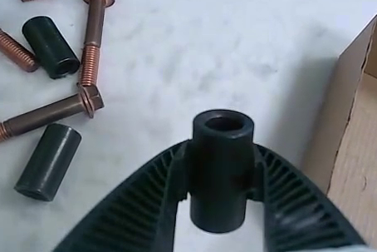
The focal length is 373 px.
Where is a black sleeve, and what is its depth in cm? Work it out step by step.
Position in the image: (222, 174)
Endpoints: (218, 110), (225, 232)
Size in the image = sqrt((225 - 218)^2 + (232 - 110)^2) = 122 px
Actual size: about 4.0 cm
Depth = focal length * actual size / size in the image = 373 * 4.0 / 122 = 12.2 cm
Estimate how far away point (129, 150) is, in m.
0.205
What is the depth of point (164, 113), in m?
0.221
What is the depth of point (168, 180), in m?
0.107
